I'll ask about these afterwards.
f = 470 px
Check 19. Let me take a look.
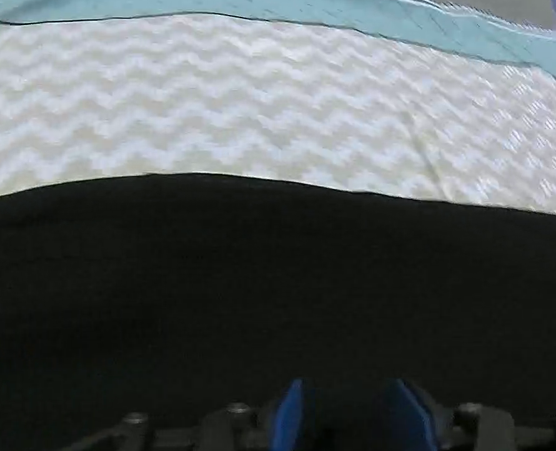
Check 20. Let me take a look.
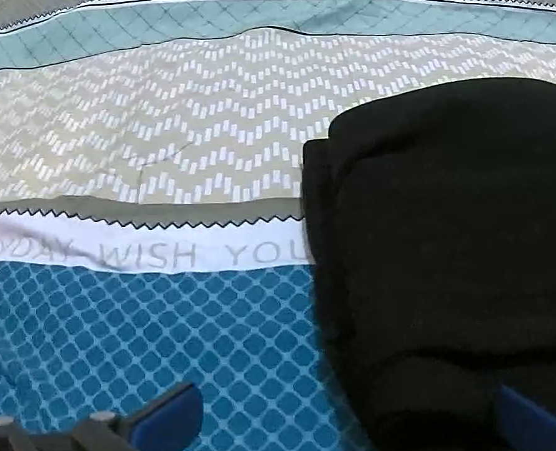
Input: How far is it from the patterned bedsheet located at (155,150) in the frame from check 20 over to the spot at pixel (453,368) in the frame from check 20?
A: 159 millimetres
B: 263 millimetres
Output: B
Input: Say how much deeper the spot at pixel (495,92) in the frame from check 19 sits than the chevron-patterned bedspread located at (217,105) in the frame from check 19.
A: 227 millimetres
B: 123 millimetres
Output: B
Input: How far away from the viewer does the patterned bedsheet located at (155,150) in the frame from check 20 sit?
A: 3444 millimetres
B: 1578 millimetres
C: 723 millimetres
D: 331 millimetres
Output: D
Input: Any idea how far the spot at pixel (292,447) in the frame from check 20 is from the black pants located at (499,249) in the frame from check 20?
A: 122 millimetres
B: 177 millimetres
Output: A
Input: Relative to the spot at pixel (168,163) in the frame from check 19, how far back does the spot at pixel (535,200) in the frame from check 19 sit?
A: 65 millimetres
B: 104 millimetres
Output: A
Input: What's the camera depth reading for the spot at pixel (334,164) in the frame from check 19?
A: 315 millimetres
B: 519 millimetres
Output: A
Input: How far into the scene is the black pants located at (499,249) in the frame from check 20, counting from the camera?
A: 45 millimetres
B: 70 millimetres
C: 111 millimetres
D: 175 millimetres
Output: D
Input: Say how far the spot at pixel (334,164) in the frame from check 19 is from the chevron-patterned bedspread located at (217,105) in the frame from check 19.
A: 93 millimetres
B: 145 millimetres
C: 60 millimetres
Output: A
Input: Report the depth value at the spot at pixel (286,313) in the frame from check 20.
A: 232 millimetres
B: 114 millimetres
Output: A
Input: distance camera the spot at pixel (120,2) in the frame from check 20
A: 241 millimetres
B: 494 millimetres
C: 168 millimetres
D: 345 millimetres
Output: B
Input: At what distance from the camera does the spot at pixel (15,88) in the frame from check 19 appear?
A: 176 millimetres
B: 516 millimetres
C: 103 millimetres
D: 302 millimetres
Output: D
